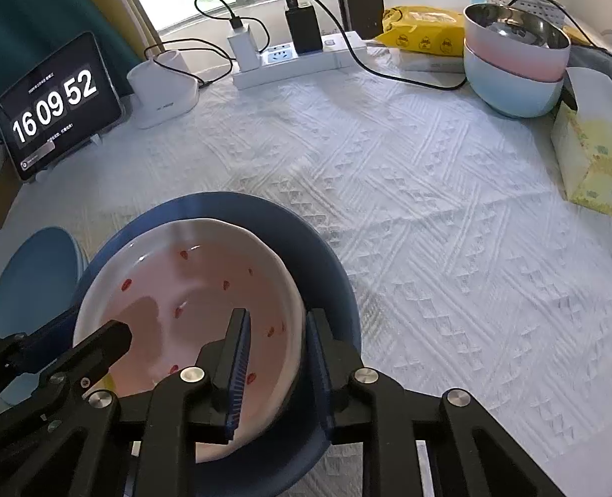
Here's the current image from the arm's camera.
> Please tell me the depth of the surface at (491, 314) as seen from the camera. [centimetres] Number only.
17.9
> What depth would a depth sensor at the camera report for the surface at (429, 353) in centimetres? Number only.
17.8
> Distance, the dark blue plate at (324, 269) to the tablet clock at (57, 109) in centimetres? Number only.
51.9
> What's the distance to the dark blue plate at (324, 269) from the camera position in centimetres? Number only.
13.0
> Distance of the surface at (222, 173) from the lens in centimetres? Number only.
29.5
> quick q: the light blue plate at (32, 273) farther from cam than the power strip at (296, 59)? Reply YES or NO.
NO
